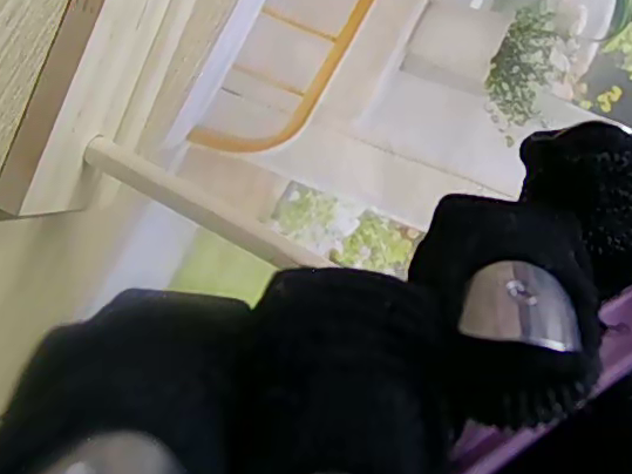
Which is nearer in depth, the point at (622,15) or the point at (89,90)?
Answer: point at (89,90)
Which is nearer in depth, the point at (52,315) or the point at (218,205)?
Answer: point at (218,205)
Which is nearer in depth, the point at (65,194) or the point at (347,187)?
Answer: point at (65,194)
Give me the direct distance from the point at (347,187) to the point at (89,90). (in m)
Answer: 0.203
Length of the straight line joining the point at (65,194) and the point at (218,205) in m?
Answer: 0.077
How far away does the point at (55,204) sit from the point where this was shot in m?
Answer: 0.345
